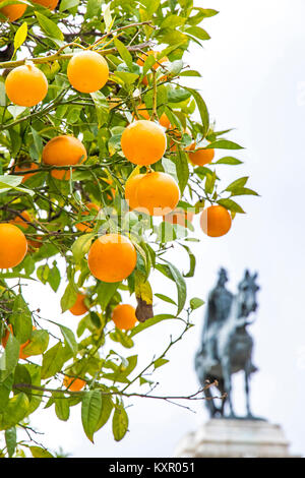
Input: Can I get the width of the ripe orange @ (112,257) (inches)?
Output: about 2.9 inches
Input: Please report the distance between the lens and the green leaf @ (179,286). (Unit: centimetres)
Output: about 135.6 centimetres
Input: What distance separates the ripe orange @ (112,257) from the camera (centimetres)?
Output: about 126.4 centimetres
